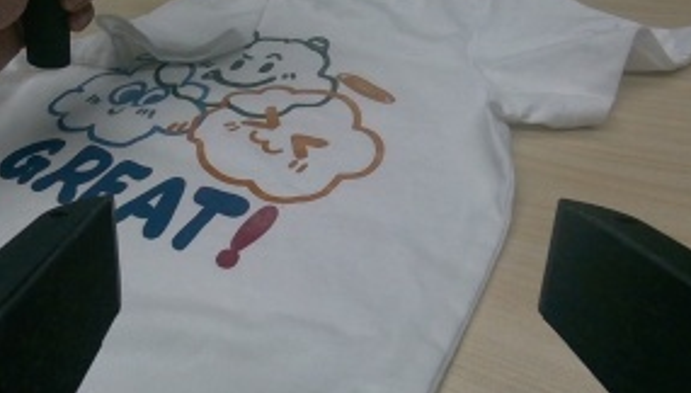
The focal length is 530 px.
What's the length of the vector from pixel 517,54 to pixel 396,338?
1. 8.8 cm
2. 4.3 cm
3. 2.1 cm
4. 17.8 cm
4. 17.8 cm
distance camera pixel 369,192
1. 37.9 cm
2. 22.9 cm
2. 22.9 cm
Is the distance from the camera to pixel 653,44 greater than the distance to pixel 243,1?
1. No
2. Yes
1. No
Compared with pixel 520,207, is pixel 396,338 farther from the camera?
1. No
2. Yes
1. No
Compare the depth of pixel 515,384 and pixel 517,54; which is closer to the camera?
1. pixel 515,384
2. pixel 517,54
1. pixel 515,384
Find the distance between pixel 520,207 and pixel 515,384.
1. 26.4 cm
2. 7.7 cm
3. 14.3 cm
2. 7.7 cm
